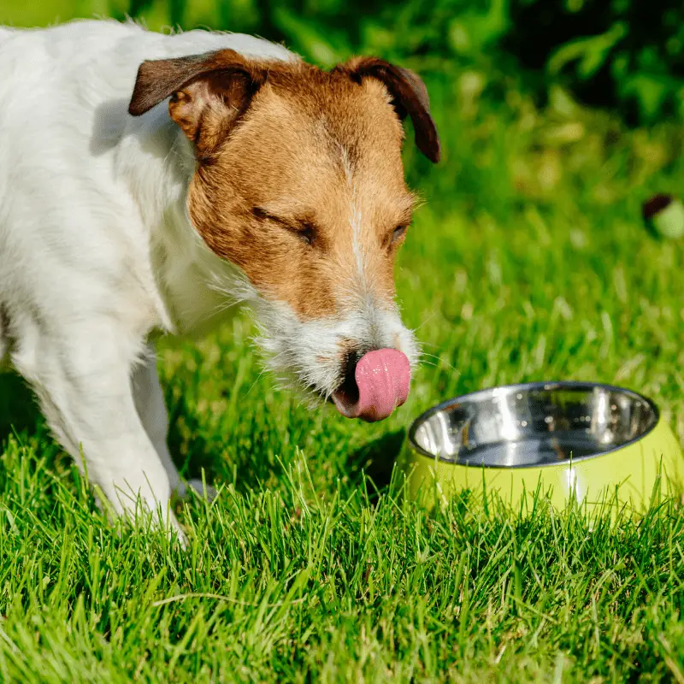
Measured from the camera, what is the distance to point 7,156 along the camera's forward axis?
108 inches

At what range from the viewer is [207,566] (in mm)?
2568

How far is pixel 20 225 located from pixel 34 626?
1.10 m

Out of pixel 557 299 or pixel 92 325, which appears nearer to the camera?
pixel 92 325

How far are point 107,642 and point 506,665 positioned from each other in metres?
0.96

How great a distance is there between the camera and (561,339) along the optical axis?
423 cm

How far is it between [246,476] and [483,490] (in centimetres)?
96

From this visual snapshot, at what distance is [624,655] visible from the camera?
2.28 metres

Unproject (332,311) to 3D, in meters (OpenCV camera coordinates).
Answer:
(-0.03, -0.08, 2.56)

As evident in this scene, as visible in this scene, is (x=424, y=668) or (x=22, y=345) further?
(x=22, y=345)

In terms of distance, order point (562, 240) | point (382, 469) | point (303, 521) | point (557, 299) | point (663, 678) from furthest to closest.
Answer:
point (562, 240), point (557, 299), point (382, 469), point (303, 521), point (663, 678)

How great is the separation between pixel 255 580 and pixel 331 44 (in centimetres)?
378

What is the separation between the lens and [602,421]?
339cm

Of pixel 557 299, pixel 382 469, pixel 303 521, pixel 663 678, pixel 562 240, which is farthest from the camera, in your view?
pixel 562 240

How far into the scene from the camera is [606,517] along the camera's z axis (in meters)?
2.66

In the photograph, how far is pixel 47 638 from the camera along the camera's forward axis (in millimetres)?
2229

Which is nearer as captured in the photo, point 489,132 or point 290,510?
point 290,510

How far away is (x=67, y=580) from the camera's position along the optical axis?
251cm

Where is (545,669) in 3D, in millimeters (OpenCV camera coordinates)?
(463, 747, 2189)

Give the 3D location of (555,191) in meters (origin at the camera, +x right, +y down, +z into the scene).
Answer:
(1.38, -0.98, 6.21)

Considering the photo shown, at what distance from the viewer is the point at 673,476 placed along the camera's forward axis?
295 cm

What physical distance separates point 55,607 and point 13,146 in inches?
50.9

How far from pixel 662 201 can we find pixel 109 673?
426 cm
